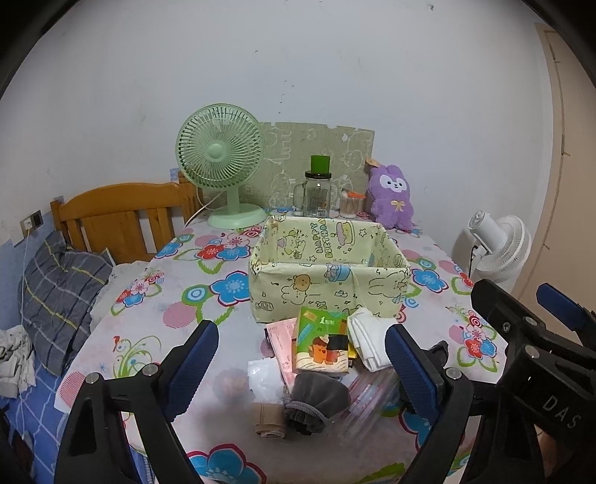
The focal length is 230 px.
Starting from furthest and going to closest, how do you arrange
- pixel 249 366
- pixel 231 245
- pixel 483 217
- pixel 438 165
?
pixel 438 165, pixel 483 217, pixel 231 245, pixel 249 366

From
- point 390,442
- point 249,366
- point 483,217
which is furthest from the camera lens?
point 483,217

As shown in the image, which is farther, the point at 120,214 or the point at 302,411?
the point at 120,214

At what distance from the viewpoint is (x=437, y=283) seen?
389 mm

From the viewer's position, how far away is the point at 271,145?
639mm

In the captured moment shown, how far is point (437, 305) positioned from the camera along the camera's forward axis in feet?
1.096

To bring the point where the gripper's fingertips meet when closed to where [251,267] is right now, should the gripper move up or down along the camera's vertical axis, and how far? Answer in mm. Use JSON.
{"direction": "up", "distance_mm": 27}

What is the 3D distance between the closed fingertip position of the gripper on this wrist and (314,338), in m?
0.098

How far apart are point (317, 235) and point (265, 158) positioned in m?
0.415

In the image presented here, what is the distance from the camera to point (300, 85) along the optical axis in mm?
540

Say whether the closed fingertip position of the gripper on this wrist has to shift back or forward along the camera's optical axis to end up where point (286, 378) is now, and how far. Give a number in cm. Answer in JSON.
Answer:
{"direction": "forward", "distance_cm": 8.2}

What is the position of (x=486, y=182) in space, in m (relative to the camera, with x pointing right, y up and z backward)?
(0.769, 0.320, -0.674)

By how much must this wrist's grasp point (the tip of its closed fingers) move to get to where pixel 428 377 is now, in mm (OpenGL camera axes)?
(46, -7, 65)

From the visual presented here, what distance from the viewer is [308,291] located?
10.31 inches

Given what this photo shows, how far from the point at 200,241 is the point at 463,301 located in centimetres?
57.5

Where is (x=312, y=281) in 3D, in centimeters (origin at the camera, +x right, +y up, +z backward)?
(1.3, -2.4, -25.4)

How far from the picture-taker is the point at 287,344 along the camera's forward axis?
23.3 cm

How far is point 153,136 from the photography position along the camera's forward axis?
579 millimetres

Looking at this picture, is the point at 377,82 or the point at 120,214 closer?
the point at 377,82

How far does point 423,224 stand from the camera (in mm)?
769

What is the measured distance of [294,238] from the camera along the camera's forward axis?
0.385 metres

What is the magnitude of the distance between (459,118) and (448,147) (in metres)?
0.136

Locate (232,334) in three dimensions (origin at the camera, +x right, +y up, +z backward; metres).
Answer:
(-0.089, -0.097, -0.279)

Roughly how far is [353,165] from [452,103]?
1.549ft

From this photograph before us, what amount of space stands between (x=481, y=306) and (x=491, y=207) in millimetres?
1009

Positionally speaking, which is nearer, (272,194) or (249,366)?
(249,366)

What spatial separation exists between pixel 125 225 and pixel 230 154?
609mm
